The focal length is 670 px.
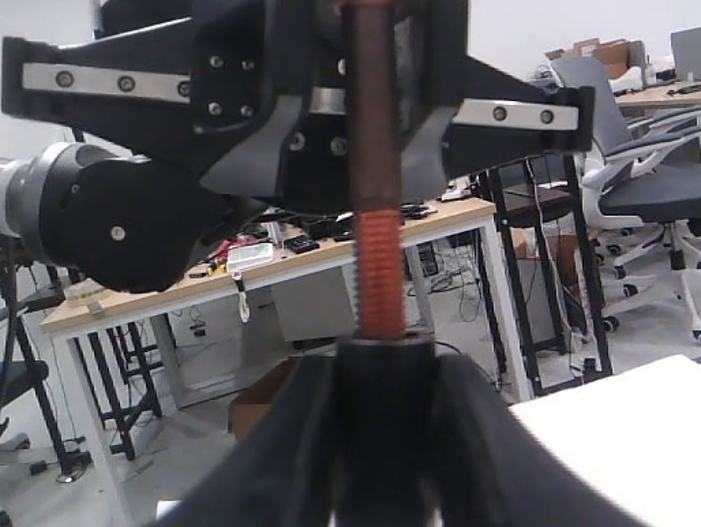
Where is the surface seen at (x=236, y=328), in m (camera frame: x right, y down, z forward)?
(-0.616, 0.348, 3.703)

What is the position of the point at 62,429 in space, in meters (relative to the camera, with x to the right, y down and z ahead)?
(-1.115, 0.638, 2.726)

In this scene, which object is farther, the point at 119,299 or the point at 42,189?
the point at 119,299

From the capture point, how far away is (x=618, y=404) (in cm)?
69.8

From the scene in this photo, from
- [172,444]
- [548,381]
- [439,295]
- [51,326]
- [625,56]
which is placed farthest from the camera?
[625,56]

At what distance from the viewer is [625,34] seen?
4.150 m

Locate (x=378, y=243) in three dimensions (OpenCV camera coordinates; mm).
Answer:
(5, -4, 119)

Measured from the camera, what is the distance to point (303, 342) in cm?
325.0

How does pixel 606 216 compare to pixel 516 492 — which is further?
pixel 606 216

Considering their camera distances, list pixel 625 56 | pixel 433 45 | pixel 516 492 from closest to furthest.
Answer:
pixel 516 492 → pixel 433 45 → pixel 625 56

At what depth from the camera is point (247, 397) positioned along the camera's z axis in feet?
7.216

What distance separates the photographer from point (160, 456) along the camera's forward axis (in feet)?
8.255

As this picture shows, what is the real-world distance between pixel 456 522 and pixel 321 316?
3108 millimetres

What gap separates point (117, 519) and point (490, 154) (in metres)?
2.019

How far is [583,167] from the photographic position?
7.895ft

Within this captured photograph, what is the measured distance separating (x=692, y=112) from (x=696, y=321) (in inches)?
41.49

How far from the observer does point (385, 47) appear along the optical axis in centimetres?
12.3

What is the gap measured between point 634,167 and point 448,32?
9.011 ft

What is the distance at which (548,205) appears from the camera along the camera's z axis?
2172mm

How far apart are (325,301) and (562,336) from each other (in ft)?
3.764

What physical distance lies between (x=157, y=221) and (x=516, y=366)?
1.835m

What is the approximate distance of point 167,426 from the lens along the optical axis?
9.076 feet
